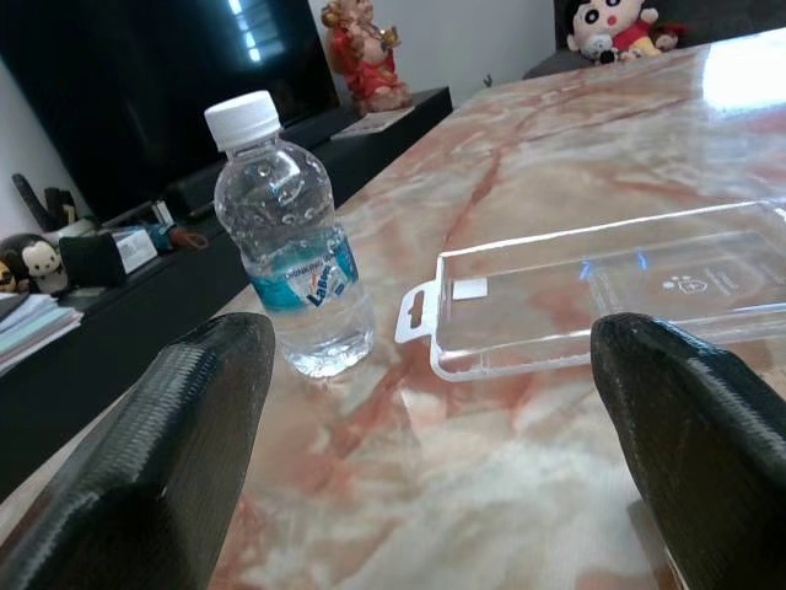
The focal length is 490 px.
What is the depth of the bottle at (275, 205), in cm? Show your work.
Real size ≈ 13.3 cm
Opposite edges: (240, 98), (332, 375)
Size in pixels = √((332 − 240)² + (375 − 98)²) = 292 px
Distance from the camera = focal length × real size ÷ size in pixels = 490 × 13.3 ÷ 292 = 22.3 cm
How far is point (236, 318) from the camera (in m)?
0.09
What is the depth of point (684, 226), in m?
0.26
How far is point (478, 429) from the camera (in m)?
0.19
